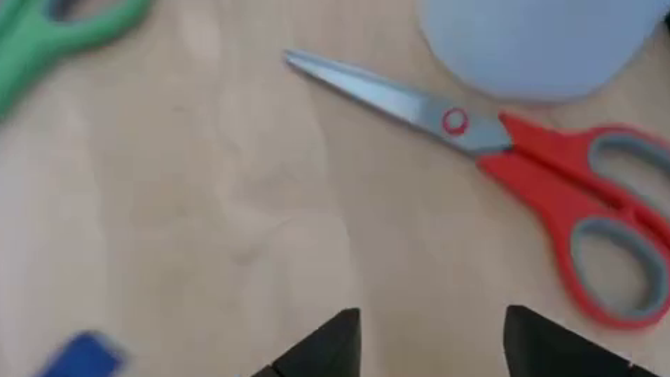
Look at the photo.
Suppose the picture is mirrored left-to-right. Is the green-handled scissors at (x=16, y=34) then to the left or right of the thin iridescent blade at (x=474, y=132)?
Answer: right
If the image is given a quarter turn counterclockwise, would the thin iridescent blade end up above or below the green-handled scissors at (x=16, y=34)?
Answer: above
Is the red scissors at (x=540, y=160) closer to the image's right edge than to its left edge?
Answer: yes
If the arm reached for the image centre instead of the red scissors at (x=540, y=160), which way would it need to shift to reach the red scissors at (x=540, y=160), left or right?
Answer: right
